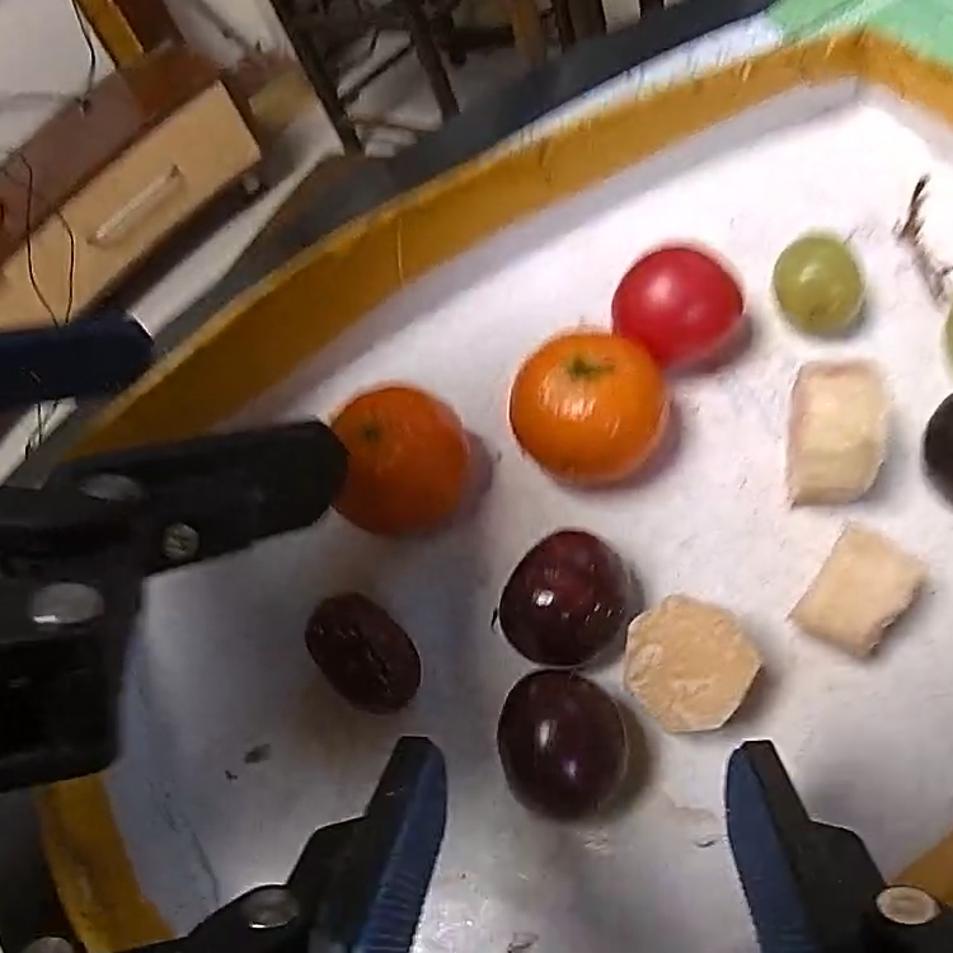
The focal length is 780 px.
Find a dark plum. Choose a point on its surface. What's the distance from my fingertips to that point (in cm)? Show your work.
Where the fingertips would meet: pixel (586, 772), depth ≈ 12.9 cm
Dark plum: pixel (563, 743), depth ≈ 14.0 cm
Forward = object depth - fingertip depth = 14.0 - 12.9 = 1.1 cm
Right of the fingertips ≈ -0.4 cm
Down from the fingertips ≈ -0.2 cm
Total distance = sqrt(forward^2 + right^2 + down^2) = sqrt(1.1^2 + (-0.4)^2 + (-0.2)^2) = 1.2 cm
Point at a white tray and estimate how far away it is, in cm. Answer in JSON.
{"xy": [815, 62], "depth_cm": 20.5}
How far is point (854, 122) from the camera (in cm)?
21.1
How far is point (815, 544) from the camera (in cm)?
16.7
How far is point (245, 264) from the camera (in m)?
0.244
